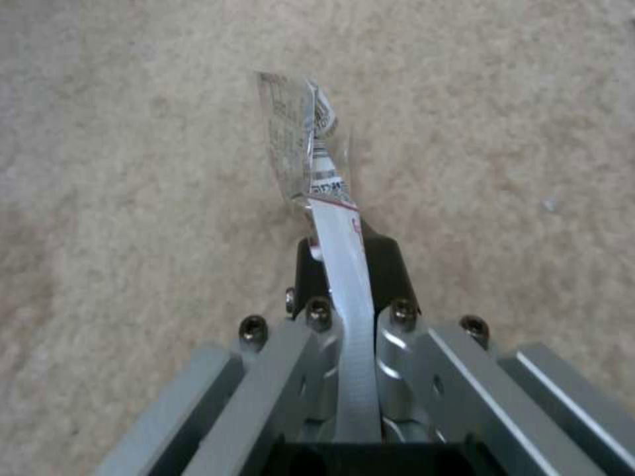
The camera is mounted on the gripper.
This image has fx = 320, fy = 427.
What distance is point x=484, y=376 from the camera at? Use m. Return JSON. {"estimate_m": 0.065}
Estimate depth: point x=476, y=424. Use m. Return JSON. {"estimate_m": 0.064}
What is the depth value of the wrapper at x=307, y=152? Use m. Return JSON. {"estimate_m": 0.131}
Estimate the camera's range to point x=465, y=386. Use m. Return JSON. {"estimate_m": 0.066}
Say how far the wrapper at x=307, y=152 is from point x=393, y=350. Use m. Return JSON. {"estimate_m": 0.070}
